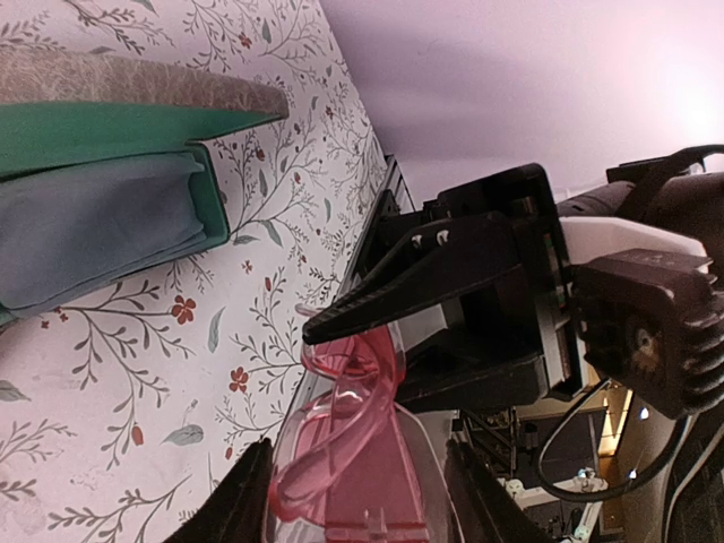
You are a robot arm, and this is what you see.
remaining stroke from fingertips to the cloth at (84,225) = 8cm
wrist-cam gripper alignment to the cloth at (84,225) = left 13cm, then up 4cm
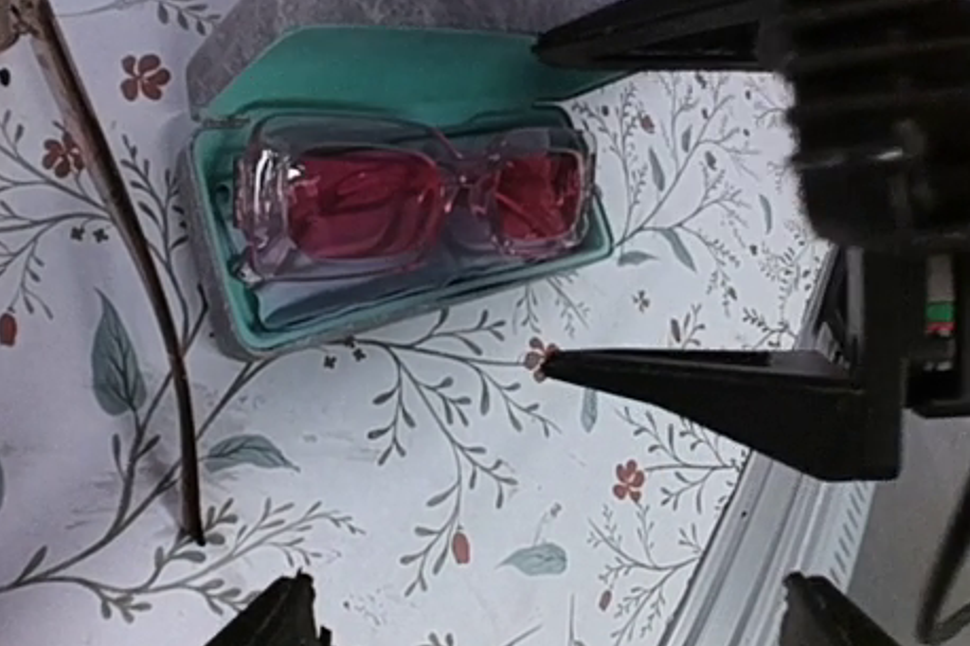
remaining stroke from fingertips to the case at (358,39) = 9cm
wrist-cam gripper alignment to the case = left 4cm, then up 6cm
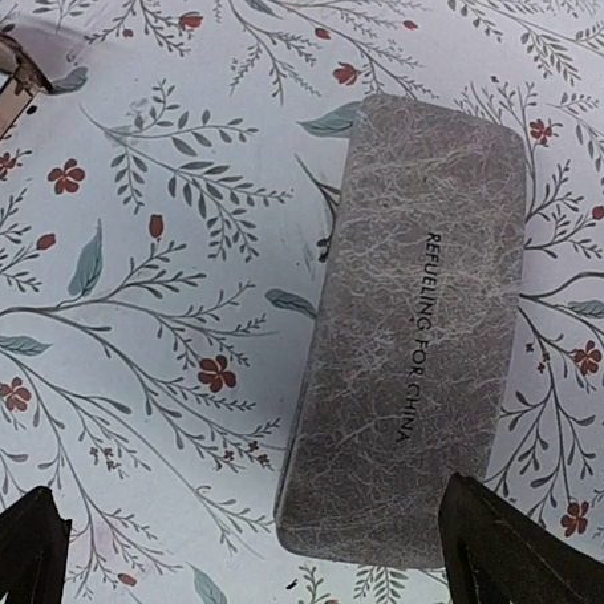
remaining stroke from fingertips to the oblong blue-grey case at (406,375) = 4cm
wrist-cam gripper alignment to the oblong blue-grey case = right 5cm, then up 1cm
